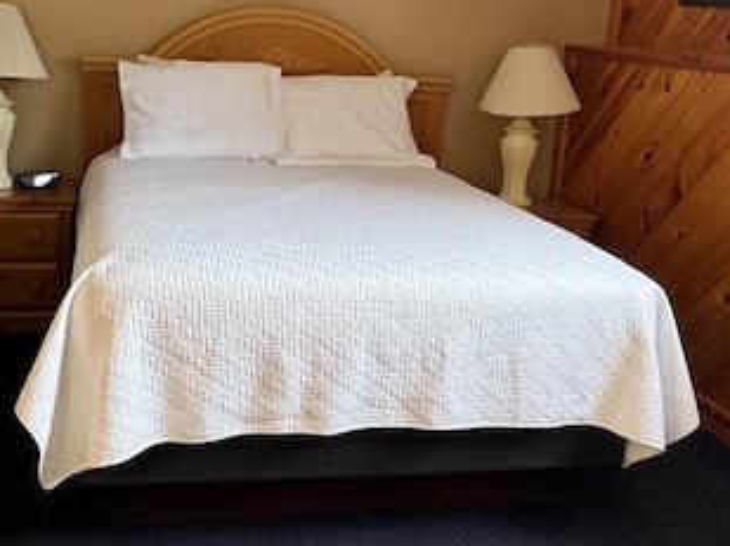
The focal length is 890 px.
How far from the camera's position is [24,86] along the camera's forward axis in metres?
3.52

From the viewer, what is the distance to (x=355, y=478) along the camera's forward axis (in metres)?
2.31

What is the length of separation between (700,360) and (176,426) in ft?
6.57

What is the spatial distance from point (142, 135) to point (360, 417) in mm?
1687

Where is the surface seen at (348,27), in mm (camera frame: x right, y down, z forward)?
(-72, -1061, 3800)

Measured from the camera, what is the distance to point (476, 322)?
6.99ft

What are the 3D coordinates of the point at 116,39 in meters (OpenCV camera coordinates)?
(-1.01, -0.95, 3.57)

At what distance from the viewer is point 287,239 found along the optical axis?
227 centimetres

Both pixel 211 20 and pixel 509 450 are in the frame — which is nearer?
pixel 509 450

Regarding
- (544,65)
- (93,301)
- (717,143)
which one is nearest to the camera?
(93,301)

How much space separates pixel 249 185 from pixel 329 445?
1049mm

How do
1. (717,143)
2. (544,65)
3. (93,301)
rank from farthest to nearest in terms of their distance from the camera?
(544,65) > (717,143) > (93,301)

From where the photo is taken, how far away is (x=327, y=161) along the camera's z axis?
11.3ft

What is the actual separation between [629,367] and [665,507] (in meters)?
0.56

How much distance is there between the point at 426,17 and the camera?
12.7 ft

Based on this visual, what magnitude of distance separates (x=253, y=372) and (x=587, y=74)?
2547 millimetres

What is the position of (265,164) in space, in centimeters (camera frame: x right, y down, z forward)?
(-37, -41, 335)

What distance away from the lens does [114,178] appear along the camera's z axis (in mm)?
2921

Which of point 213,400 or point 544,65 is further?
point 544,65

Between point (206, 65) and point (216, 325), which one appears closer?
point (216, 325)

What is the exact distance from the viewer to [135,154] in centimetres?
330

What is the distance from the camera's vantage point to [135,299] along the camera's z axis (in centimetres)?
197

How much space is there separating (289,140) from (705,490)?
6.30 ft
